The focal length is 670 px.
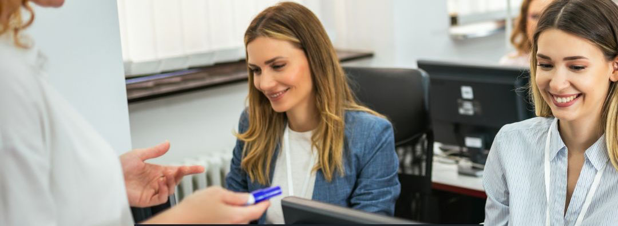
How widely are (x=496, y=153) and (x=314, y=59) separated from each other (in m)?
0.59

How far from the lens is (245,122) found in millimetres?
2170

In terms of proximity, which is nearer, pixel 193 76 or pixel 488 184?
pixel 488 184

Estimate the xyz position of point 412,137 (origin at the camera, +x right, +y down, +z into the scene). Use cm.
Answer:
(36, 9, 232)

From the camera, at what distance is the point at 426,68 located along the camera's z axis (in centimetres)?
269

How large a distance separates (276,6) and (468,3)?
281cm

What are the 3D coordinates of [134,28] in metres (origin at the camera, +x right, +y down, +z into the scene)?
(-0.74, -0.36, 2.86)

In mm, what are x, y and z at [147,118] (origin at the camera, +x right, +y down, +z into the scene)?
(-690, 24, 2867)

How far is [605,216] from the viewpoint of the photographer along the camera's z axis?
150 centimetres

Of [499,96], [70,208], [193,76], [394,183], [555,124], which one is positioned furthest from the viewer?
[193,76]

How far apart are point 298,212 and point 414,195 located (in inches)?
54.1

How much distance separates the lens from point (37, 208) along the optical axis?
0.99 meters

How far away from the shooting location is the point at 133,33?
286 cm

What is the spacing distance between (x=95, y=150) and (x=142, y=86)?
1.83 metres

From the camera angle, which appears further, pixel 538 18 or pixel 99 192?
pixel 538 18

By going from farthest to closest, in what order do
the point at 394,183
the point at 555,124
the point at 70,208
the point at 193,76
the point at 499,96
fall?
1. the point at 193,76
2. the point at 499,96
3. the point at 394,183
4. the point at 555,124
5. the point at 70,208

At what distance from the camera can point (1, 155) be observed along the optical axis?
0.96 metres

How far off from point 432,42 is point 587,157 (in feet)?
8.77

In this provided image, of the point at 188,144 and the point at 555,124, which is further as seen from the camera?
the point at 188,144

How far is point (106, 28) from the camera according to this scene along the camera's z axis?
1.61 m

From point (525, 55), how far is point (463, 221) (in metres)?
1.10

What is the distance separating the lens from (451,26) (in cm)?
442

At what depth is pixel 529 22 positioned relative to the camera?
137 inches
